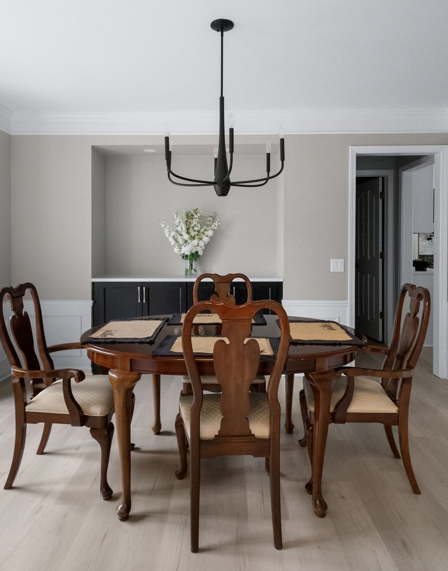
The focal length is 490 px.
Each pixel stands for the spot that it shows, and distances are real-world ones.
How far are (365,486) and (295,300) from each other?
237cm

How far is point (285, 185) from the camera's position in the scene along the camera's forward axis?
4.61 m

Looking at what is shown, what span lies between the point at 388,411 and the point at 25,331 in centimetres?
188

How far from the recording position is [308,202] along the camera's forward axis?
4623 mm

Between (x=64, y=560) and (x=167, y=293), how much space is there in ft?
9.94

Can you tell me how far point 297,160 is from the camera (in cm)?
462

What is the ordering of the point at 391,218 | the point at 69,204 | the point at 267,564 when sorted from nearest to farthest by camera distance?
the point at 267,564 → the point at 69,204 → the point at 391,218

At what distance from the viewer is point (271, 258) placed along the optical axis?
528 centimetres

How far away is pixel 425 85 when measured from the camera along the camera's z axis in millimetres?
3845

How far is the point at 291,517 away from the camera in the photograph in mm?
2186

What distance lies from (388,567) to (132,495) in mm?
1219

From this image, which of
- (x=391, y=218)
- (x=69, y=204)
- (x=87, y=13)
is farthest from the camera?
(x=391, y=218)

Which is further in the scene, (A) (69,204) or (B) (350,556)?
(A) (69,204)

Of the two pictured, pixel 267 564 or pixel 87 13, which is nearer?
pixel 267 564

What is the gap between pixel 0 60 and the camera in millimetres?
3383

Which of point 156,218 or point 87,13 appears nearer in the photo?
point 87,13

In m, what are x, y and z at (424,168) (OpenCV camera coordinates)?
(2.56, -1.49, 6.27)

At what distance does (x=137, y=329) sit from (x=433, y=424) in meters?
2.18

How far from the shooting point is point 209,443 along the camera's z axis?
2013 millimetres

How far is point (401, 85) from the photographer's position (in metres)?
3.85

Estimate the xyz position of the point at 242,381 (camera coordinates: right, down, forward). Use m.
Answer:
(0.07, 0.39, 1.95)

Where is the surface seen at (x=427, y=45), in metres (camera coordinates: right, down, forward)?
(1.29, -1.51, 3.11)

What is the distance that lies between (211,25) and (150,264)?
2905 millimetres
